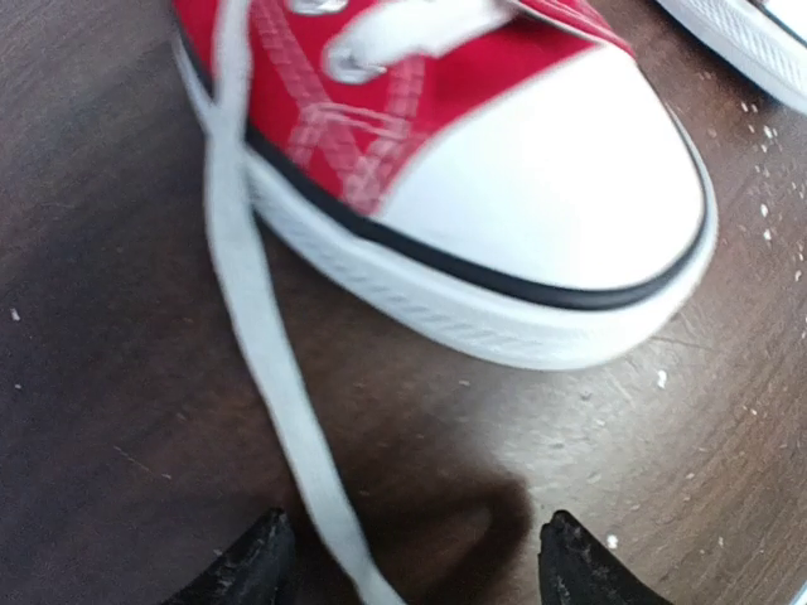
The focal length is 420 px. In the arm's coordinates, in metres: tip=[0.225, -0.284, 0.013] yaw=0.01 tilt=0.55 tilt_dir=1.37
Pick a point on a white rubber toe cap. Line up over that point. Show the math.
White rubber toe cap: at (564, 185)
Spot straight below the gripper: (416, 526)
Gap right in the picture ≈ 0.018 m
Gap up in the picture ≈ 0.069 m
Picture right, in the arm's axes = (cos(yaw), sin(yaw)) = (cos(0.01), sin(0.01)) = (1.000, 0.010)
Picture up, in the arm's axes = (-sin(yaw), cos(yaw)) = (-0.010, 1.000)
Move = gap right · picture right + gap up · picture up = 0.018 · (1.000, 0.010) + 0.069 · (-0.010, 1.000) = (0.017, 0.069) m
Goal = tip + move = (0.225, -0.284) + (0.017, 0.069) = (0.242, -0.215) m
Distance to move = √(0.017² + 0.069²) = 0.071 m
Lined up already (within 0.02 m)? 0.071 ≥ 0.02, so no
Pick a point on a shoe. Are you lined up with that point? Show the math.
Shoe: at (474, 160)
Spot straight below the gripper: (416, 526)
Gap right in the picture ≈ 0.004 m
Gap up in the picture ≈ 0.073 m
Picture right, in the arm's axes = (cos(yaw), sin(yaw)) = (cos(0.01), sin(0.01)) = (1.000, 0.010)
Picture up, in the arm's axes = (-sin(yaw), cos(yaw)) = (-0.010, 1.000)
Move = gap right · picture right + gap up · picture up = 0.004 · (1.000, 0.010) + 0.073 · (-0.010, 1.000) = (0.003, 0.073) m
Goal = tip + move = (0.225, -0.284) + (0.003, 0.073) = (0.228, -0.211) m
Distance to move = √(0.003² + 0.073²) = 0.073 m
Lined up (within 0.02 m)? 0.073 ≥ 0.02, so no
